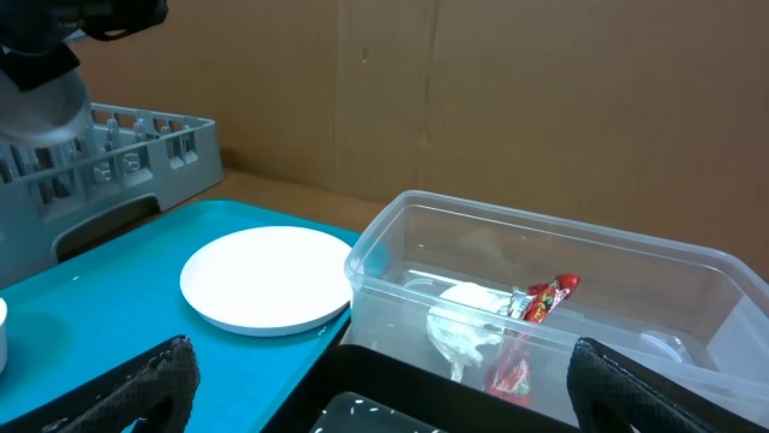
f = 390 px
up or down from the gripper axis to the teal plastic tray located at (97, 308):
down
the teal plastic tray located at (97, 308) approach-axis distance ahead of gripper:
22.5 cm
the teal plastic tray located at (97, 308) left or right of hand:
left
